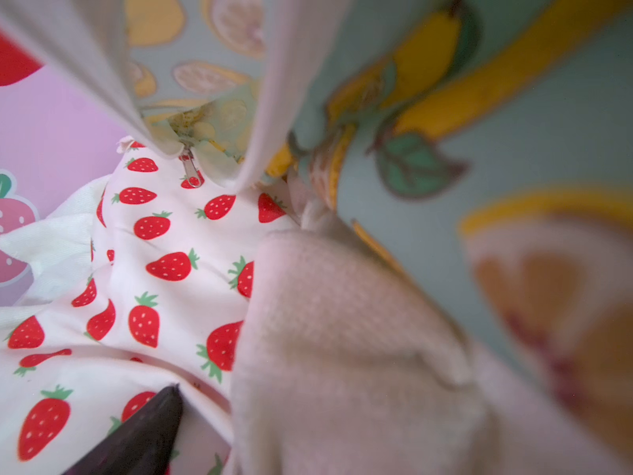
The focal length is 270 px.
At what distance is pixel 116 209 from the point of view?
0.442 ft

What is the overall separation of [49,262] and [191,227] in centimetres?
18.1

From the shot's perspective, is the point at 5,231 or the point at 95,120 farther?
the point at 95,120

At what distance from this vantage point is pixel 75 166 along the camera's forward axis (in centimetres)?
27.1

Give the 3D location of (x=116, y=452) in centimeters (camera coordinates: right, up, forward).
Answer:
(-4.8, -4.8, 6.1)

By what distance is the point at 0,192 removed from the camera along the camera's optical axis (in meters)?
0.22

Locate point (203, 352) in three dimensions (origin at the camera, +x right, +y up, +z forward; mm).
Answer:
(-41, -39, 94)

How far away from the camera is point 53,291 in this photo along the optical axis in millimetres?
197

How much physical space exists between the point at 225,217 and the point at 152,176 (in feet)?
0.19

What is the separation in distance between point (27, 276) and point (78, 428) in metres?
0.24

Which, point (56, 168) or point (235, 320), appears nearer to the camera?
point (235, 320)

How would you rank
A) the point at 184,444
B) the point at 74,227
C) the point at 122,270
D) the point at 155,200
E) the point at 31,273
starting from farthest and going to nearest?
1. the point at 31,273
2. the point at 74,227
3. the point at 155,200
4. the point at 122,270
5. the point at 184,444

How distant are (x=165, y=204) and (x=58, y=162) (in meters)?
0.21

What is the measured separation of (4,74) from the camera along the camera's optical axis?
21.5 cm

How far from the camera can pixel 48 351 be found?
10.7 centimetres

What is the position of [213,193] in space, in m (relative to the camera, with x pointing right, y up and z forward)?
(-0.054, 0.021, 0.138)

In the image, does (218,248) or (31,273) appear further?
(31,273)

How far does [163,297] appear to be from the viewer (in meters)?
0.10

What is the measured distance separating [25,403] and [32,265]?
181 mm

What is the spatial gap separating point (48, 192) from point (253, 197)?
25.4 centimetres

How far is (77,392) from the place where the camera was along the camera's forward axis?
0.09 metres

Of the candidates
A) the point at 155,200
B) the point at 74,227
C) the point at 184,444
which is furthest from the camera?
the point at 74,227

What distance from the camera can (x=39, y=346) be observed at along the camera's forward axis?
11.0 cm
